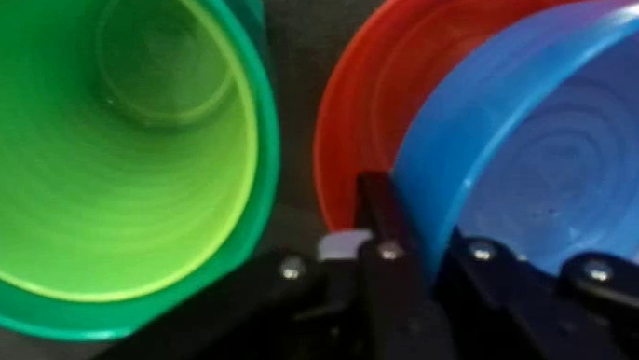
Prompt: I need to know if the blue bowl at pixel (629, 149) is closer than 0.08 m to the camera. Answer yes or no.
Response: No.

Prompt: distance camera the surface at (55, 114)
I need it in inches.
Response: About 7.4 in from the camera.

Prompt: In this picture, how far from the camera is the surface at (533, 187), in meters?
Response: 0.210 m or so.

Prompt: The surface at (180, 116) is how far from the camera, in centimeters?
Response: Depth: 21.9 cm.

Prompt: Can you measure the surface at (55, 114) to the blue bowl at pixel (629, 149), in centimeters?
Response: My estimate is 16.7 cm.

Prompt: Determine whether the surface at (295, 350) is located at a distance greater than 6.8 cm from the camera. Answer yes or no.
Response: Yes.

